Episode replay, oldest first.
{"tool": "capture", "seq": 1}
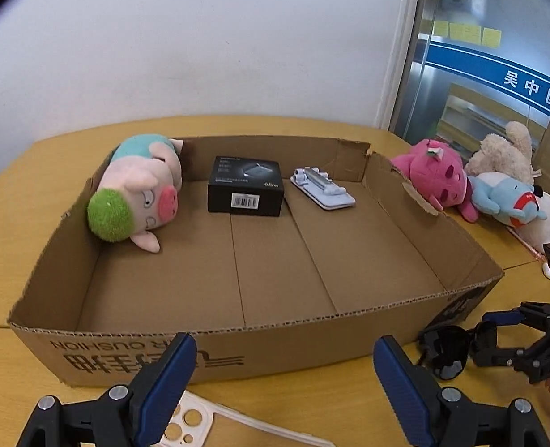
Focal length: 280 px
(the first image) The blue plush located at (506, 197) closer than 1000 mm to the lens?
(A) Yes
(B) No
A
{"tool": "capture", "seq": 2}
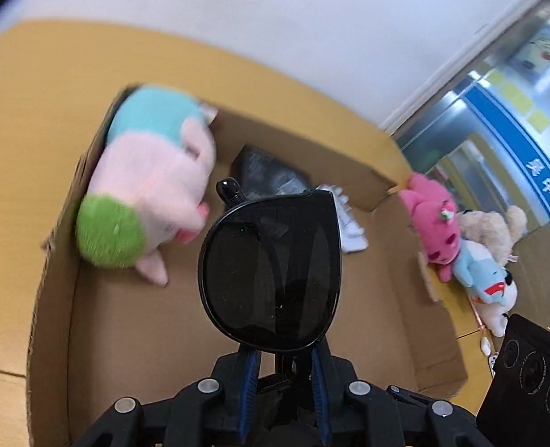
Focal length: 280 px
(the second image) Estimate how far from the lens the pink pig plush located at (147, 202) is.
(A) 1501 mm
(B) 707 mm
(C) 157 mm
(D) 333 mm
C
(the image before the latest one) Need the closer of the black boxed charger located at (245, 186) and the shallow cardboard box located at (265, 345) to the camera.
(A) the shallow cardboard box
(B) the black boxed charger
A
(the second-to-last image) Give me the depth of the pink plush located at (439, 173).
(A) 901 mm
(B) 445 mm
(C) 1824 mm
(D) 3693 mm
B
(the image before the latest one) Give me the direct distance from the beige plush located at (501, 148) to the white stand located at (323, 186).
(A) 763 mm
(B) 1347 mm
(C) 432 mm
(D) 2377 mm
C
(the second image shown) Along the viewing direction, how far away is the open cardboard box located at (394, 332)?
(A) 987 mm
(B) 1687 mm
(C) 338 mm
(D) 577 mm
C
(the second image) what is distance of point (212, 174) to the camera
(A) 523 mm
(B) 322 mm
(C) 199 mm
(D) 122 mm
B
